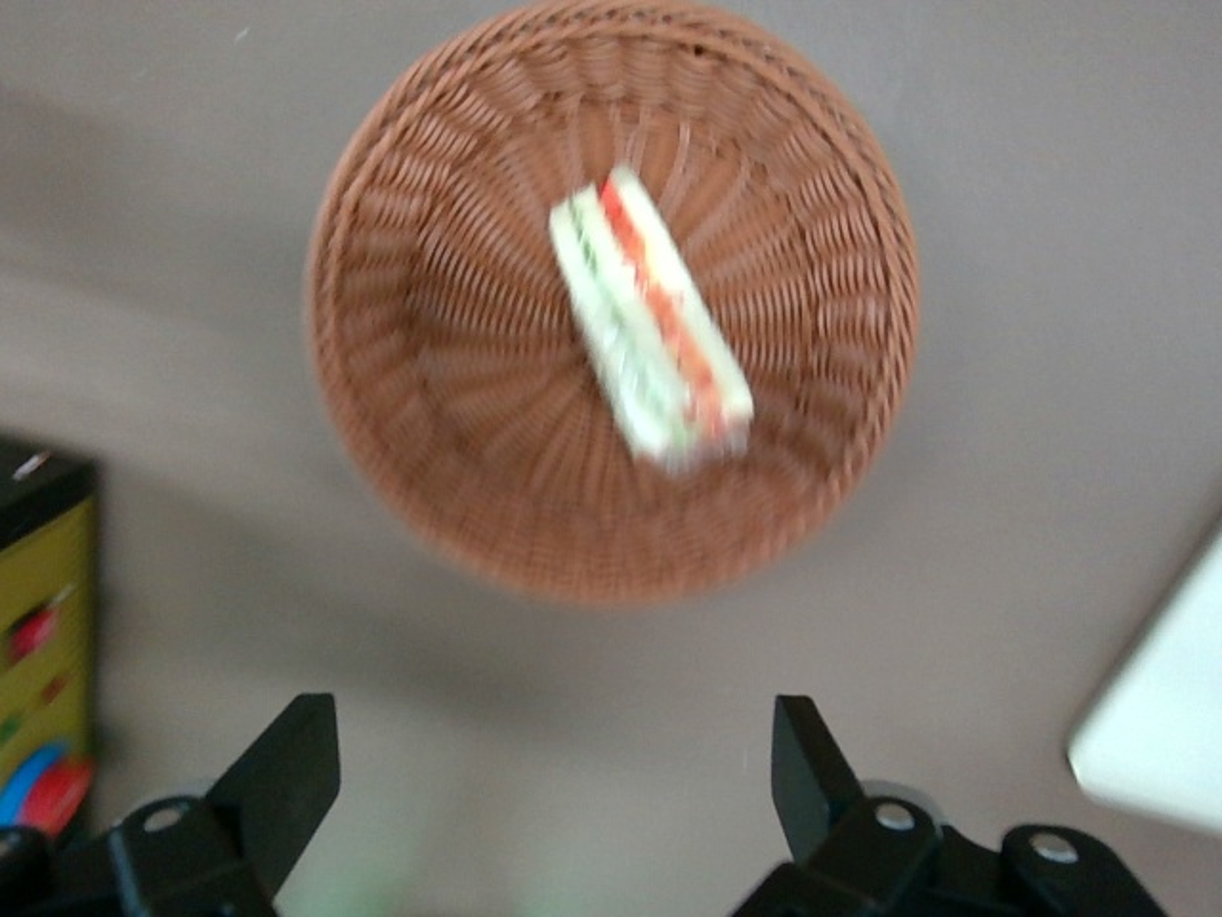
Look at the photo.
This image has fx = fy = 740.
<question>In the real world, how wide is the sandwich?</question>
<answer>The width across the sandwich works out to 5.5 cm.</answer>
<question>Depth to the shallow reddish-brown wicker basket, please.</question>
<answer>The shallow reddish-brown wicker basket has a depth from the camera of 40.7 cm.</answer>
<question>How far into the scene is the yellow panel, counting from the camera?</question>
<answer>Relative to the camera, the yellow panel sits at a depth of 41.5 cm.</answer>
